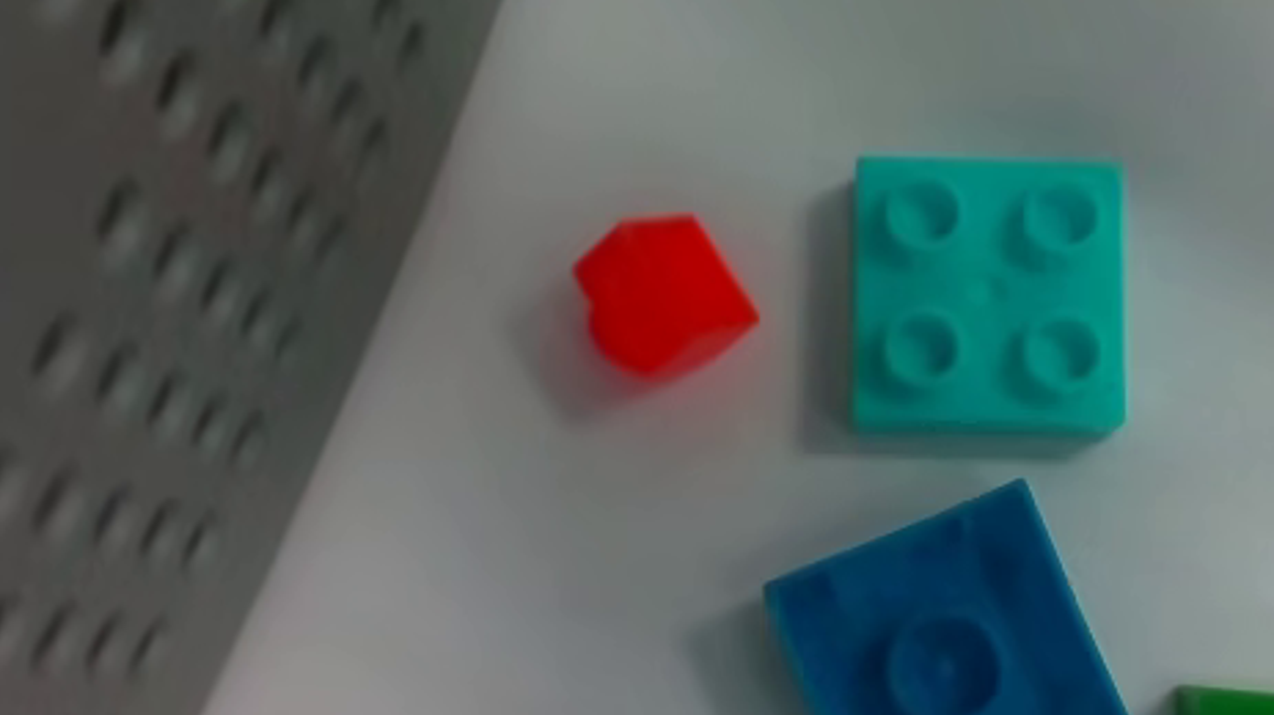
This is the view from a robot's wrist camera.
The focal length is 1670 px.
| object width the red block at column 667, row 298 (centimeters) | 1.8 |
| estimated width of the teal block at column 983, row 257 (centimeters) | 3.1 |
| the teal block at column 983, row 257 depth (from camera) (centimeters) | 19.3 |
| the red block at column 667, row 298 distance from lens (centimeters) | 18.9 |
